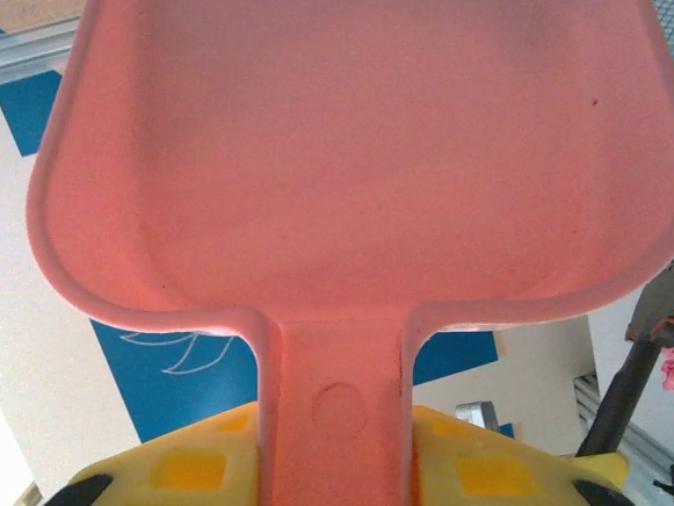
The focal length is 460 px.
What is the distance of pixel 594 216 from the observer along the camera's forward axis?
0.11 m

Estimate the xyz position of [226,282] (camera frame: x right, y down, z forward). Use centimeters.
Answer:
(-2.8, 0.8, 11.6)

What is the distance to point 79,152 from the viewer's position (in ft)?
0.36

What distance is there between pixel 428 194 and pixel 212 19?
0.267ft

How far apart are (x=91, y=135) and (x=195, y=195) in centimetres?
2.9

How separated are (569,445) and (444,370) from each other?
29.5 centimetres

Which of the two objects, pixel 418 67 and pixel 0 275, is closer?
pixel 418 67

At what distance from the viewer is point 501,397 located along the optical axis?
2.561 feet

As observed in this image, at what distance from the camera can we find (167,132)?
4.95 inches

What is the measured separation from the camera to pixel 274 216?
0.386 ft

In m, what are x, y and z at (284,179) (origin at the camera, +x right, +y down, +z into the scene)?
(-0.014, -0.019, 0.119)

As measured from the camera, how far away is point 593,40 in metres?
0.11

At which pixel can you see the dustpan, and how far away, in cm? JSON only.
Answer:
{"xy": [361, 145], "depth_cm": 12.0}

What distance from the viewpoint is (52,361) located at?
71.1cm

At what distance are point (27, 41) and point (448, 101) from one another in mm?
691

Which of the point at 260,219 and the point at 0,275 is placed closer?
the point at 260,219

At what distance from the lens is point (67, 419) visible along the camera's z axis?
28.64 inches

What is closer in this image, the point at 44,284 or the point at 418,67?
the point at 418,67
